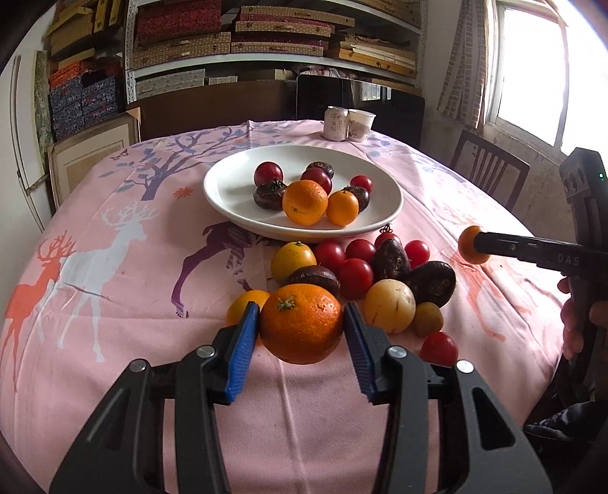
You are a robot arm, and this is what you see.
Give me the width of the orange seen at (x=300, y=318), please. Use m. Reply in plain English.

That'd be about 0.040 m.

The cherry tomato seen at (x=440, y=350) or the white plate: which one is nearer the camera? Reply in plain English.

Pretty sure it's the cherry tomato.

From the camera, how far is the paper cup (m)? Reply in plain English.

That's 0.531 m.

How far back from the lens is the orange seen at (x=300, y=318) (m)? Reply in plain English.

Somewhere near 0.107 m.

